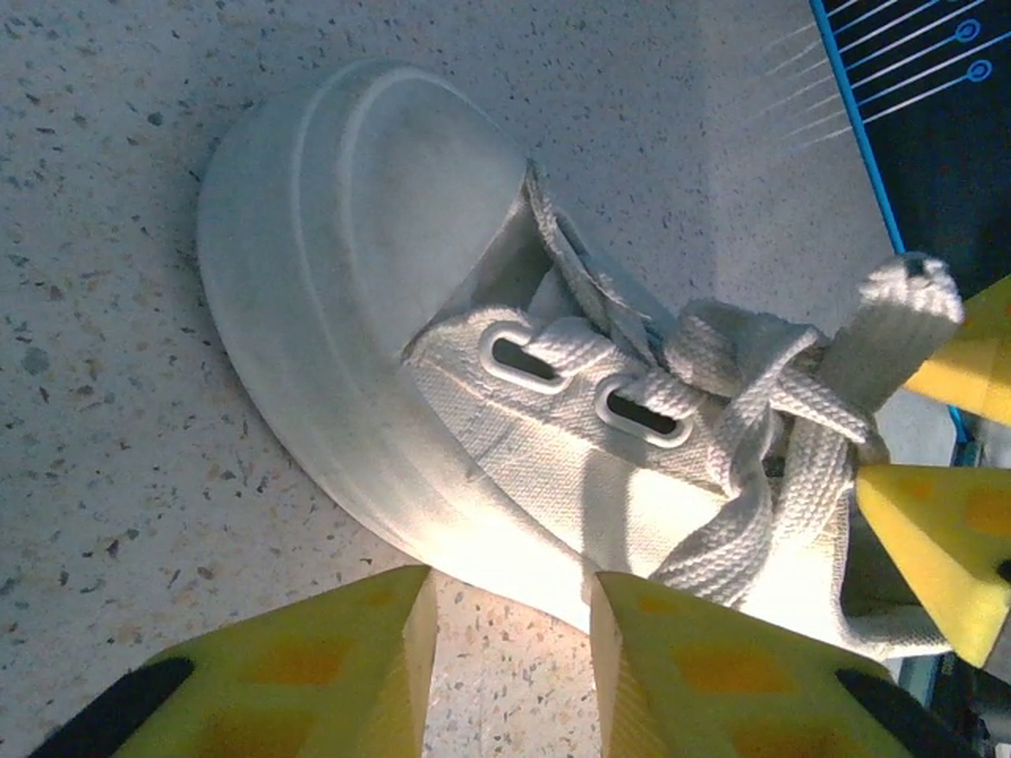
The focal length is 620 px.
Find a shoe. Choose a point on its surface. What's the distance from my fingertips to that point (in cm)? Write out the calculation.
Where the fingertips would meet: at (513, 604), depth ≈ 9.3 cm
Shoe: at (479, 386), depth ≈ 13.5 cm
Ahead = object depth - fingertip depth = 13.5 - 9.3 = 4.2 cm
Right of the fingertips ≈ -0.7 cm
Down from the fingertips ≈ -3.3 cm
Total distance = √(ahead² + right² + down²) = √(4.2² + (-0.7)² + (-3.3)²) = 5.4 cm
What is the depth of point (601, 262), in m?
0.159
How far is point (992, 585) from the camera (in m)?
0.104
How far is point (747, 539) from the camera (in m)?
0.126
